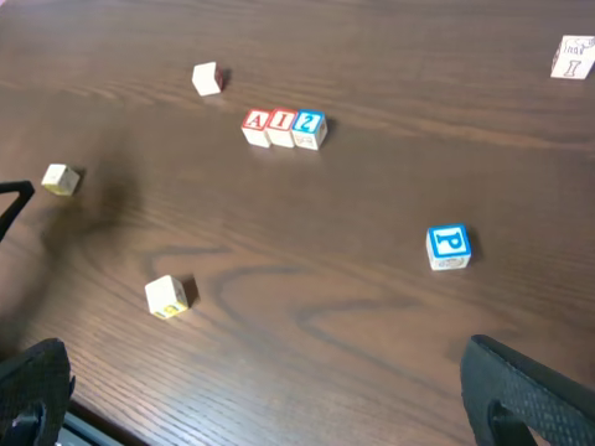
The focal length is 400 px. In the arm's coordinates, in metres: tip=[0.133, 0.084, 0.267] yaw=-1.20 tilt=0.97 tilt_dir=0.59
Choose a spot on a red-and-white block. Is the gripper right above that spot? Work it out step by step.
Red-and-white block: at (255, 122)
Where the gripper would land: (361, 421)
Gap right in the picture ≈ -0.083 m
Gap up in the picture ≈ 0.312 m
Picture right, in the arm's axes = (cos(yaw), sin(yaw)) = (cos(-1.20), sin(-1.20)) = (0.362, -0.932)
Picture up, in the arm's axes = (-sin(yaw), cos(yaw)) = (0.932, 0.362)
Move = gap right × picture right + gap up × picture up = -0.083 × (0.362, -0.932) + 0.312 × (0.932, 0.362) = (0.261, 0.190) m
New position = tip + move = (0.133, 0.084) + (0.261, 0.190) = (0.394, 0.274) m
Length of the move = √(0.261² + 0.190²) = 0.323 m
Lined up (within 0.02 m)? 0.323 ≥ 0.02, so no
